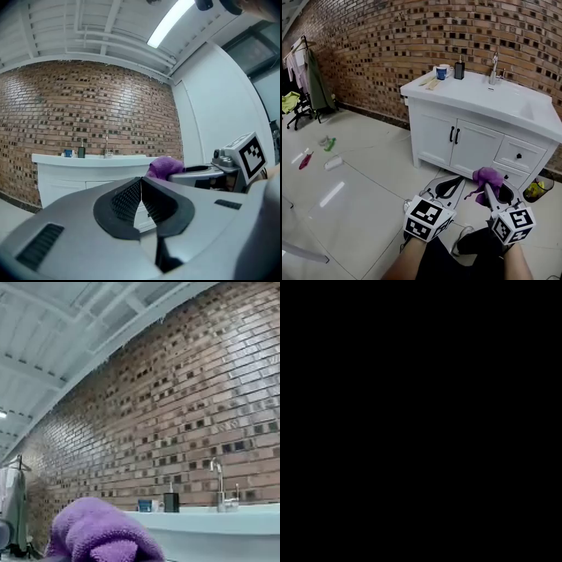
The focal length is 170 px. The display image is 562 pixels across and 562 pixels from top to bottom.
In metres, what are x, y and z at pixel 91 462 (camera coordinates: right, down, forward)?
(-0.447, 0.369, 1.556)

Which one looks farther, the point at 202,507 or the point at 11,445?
the point at 11,445

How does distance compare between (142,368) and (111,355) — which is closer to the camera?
(142,368)

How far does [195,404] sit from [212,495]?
549 mm

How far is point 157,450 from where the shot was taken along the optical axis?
1.165 metres

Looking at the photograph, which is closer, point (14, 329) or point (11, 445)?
point (14, 329)

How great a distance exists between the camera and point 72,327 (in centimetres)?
196.8

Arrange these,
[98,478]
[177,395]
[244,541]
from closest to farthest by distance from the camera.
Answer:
[244,541] → [177,395] → [98,478]

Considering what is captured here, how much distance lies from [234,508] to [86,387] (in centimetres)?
195.9

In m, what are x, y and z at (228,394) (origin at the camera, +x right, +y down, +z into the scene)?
(0.505, -0.171, 1.020)

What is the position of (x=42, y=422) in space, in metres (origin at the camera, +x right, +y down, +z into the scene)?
(-1.741, -0.072, 2.863)

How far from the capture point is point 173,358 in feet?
4.545

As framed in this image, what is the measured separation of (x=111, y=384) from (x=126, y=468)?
89.9cm

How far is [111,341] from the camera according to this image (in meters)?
1.953

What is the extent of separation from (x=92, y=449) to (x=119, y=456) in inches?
14.98

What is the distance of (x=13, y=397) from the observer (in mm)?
2929

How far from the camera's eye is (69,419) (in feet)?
6.993

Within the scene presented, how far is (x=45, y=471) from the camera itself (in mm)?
2175

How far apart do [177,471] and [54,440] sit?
188.0 centimetres

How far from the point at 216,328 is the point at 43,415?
9.487ft

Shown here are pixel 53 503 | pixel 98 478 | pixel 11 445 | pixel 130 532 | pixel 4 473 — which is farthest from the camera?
pixel 11 445

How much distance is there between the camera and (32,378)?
2415mm

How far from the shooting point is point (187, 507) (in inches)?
35.27
